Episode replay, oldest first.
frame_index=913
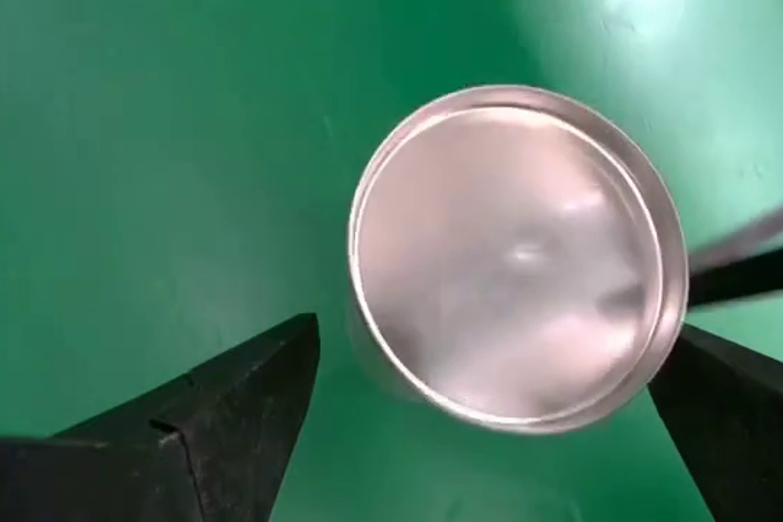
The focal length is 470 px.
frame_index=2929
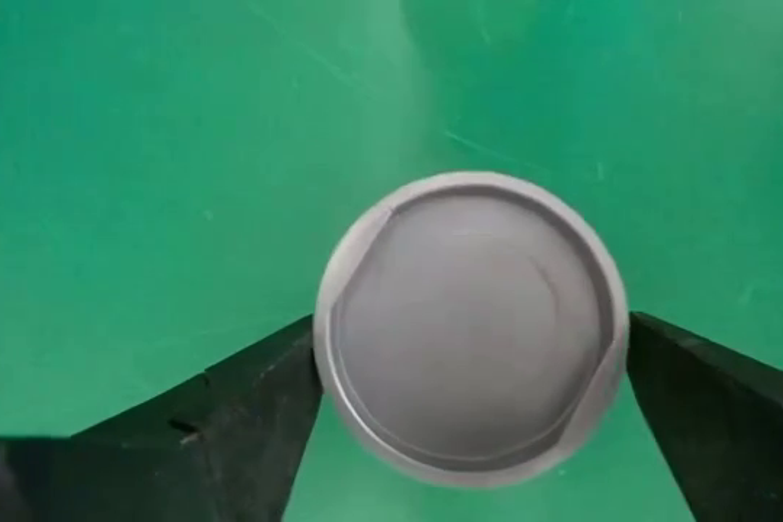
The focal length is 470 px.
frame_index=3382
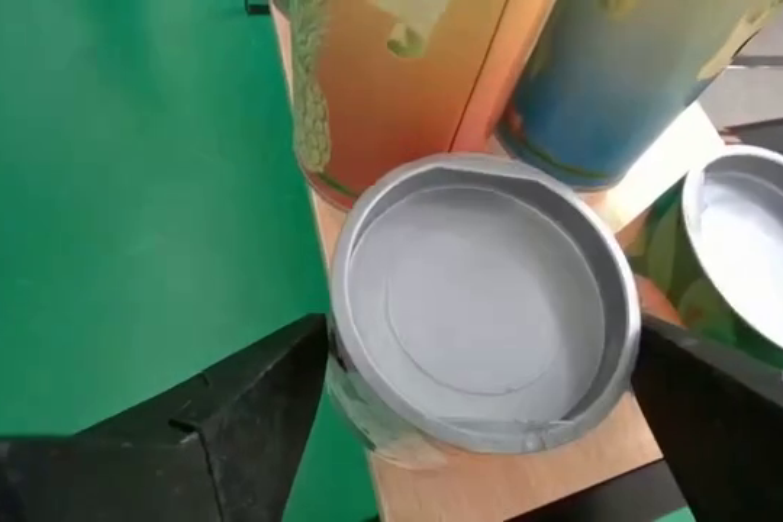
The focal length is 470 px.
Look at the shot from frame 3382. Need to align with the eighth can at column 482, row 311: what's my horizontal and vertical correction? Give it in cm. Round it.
Left by 0cm and up by 1cm.
